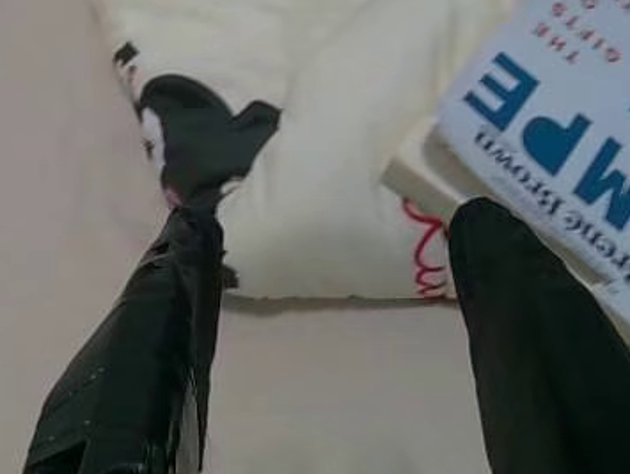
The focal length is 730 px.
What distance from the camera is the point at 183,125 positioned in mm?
460

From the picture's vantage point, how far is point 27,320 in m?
0.453

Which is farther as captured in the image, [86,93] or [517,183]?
[86,93]

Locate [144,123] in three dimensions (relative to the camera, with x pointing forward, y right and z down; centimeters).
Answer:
(48.5, -11.6, -7.7)

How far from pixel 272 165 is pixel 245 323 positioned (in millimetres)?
104

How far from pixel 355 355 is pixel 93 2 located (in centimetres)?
36.7

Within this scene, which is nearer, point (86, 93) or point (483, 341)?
point (483, 341)

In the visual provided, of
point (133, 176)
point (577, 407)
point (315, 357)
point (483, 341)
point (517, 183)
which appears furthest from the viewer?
point (133, 176)

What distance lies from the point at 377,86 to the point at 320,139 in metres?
0.041

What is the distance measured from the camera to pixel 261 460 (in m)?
0.387

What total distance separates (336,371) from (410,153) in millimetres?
133

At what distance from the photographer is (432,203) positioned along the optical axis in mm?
352

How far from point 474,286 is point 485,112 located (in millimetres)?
254

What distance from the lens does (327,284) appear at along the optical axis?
1.288 feet

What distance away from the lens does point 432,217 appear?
1.193 feet

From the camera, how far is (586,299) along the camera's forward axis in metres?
0.082

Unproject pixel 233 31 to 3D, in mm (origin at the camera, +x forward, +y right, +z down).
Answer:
(496, -57, -143)

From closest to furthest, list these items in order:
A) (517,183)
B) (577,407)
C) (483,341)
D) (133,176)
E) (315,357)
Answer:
(577,407), (483,341), (517,183), (315,357), (133,176)

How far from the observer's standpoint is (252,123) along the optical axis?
0.450 meters

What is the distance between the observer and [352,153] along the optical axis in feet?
1.197

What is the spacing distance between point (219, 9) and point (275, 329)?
237 millimetres

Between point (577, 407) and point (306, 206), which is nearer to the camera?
point (577, 407)

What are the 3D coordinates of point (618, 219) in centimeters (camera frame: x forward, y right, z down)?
(33.9, 13.6, -0.9)
